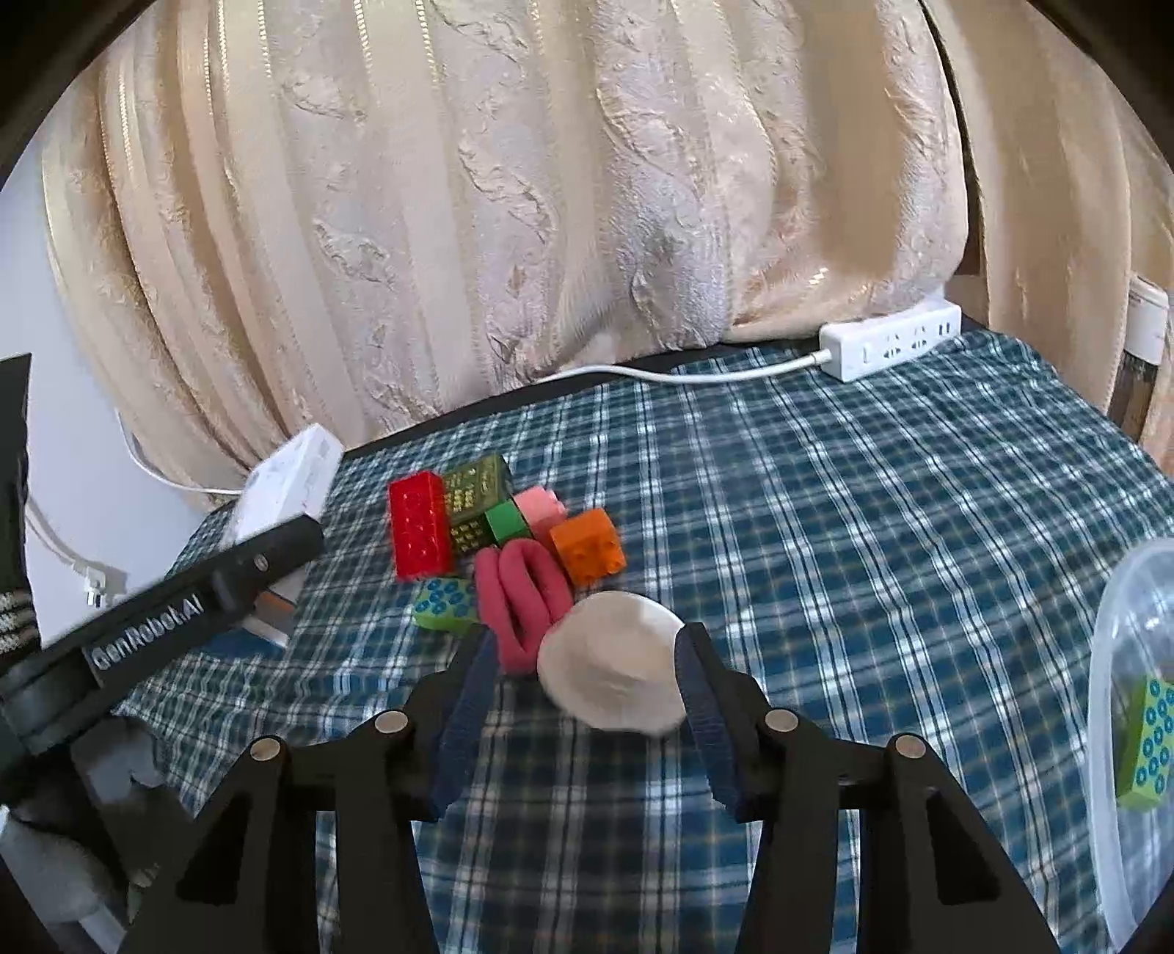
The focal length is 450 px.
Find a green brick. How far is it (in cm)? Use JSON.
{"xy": [446, 604], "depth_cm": 24.8}
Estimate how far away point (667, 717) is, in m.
0.16
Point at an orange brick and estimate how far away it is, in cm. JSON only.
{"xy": [585, 541], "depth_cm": 23.3}
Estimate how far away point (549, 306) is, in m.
0.41
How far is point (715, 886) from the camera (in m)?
0.12
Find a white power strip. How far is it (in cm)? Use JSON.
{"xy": [866, 346], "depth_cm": 31.0}
